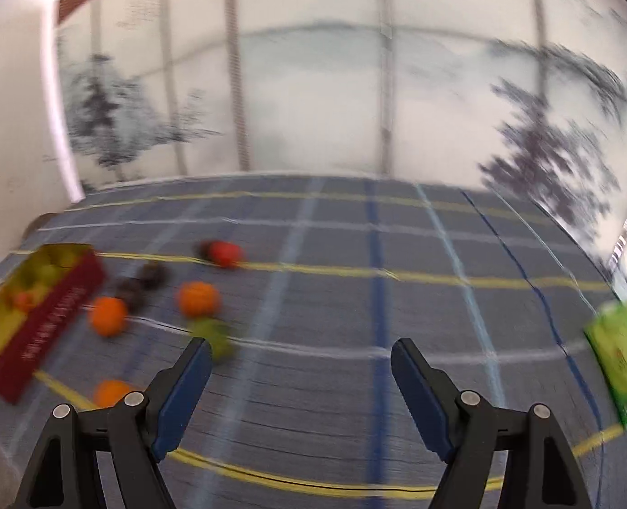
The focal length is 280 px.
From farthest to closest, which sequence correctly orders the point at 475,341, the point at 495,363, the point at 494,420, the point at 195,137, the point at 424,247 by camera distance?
the point at 195,137 > the point at 424,247 > the point at 475,341 > the point at 495,363 > the point at 494,420

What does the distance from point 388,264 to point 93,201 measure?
2.563 ft

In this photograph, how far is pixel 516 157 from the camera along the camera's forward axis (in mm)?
650

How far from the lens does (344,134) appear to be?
2.784ft

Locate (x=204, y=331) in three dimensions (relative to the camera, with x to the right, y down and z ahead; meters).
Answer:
(-0.083, 0.059, 0.196)

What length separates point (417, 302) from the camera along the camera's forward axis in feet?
0.855

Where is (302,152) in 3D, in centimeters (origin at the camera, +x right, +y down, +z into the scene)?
(-3.6, -34.9, 90.7)

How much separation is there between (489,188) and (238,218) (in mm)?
769

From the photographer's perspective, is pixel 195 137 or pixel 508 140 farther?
pixel 195 137

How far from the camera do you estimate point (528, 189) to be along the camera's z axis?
67.3 centimetres

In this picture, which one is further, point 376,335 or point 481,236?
point 481,236

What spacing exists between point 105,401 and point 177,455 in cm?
6.5

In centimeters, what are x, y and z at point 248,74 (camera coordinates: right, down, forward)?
(-20.7, -60.7, 77.3)

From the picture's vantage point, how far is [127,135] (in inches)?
45.47

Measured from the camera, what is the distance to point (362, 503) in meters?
0.114

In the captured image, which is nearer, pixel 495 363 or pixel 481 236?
pixel 495 363

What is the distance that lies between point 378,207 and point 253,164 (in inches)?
25.92

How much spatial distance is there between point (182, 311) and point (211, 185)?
1.292 ft

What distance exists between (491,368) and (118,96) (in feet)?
5.631

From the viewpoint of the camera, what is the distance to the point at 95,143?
46.75 inches

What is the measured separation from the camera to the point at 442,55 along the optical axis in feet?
1.955

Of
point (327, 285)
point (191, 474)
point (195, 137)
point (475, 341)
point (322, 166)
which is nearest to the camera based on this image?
point (191, 474)

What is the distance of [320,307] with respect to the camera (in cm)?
25.9
